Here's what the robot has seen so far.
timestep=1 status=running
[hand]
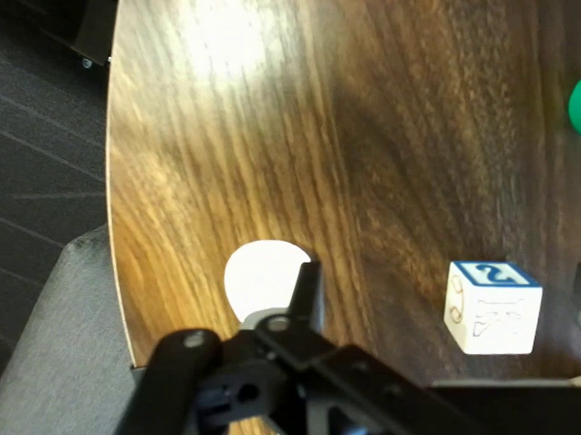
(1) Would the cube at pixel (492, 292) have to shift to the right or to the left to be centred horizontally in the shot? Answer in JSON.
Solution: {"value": "left"}
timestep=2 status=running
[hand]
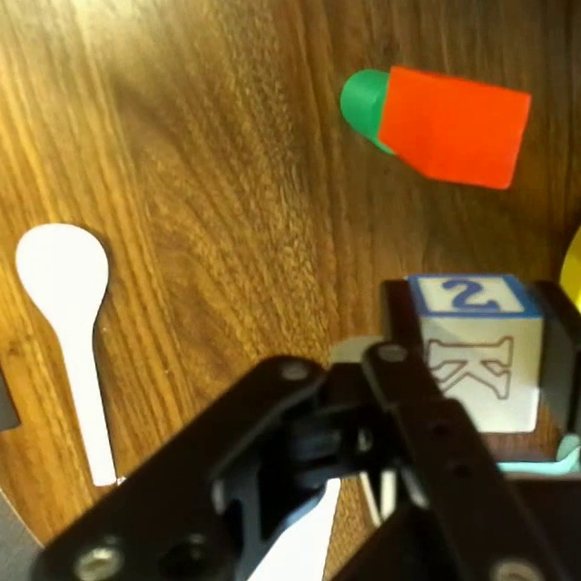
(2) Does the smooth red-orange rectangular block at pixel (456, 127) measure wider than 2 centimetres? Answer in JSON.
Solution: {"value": true}
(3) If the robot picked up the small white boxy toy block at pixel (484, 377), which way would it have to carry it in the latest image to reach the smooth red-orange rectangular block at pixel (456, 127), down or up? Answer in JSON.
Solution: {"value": "up"}
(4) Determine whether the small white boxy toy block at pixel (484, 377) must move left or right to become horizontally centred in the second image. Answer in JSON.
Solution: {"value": "left"}
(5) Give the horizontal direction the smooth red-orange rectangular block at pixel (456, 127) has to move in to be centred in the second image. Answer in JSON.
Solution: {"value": "left"}
